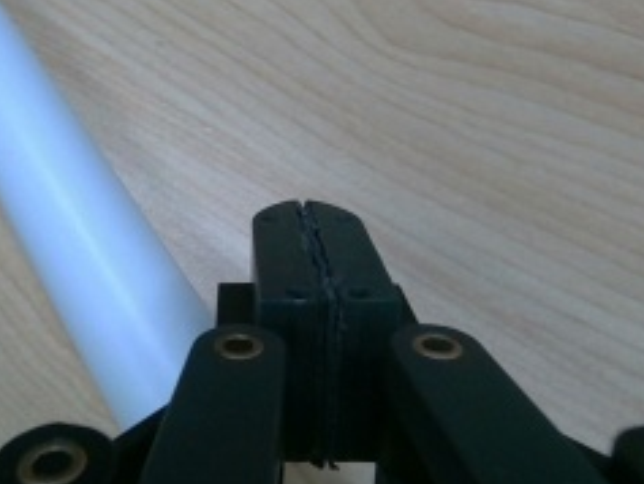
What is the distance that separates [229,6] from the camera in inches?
6.35

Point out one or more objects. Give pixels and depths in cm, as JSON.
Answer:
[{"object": "toothbrush", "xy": [31, 188], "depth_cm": 12.8}]

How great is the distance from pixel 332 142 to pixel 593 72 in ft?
0.23

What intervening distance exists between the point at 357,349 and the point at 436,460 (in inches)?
0.85

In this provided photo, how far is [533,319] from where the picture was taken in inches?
5.16

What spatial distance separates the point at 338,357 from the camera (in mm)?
79

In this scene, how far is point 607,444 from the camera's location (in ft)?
0.40

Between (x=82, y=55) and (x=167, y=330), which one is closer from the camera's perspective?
(x=167, y=330)

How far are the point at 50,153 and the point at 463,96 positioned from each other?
0.10 metres

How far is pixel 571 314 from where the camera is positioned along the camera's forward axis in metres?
0.13

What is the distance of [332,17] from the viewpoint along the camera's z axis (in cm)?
16.0

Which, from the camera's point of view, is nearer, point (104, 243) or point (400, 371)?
point (400, 371)

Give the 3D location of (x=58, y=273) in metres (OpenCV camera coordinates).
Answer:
(-0.058, 0.007, 0.124)

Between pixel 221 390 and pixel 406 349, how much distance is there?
0.075 feet

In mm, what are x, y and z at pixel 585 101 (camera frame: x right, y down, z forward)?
(64, -35, 152)

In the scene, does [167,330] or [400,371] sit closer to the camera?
[400,371]

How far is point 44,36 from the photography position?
15.6 centimetres

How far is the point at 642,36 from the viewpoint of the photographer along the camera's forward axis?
160 mm
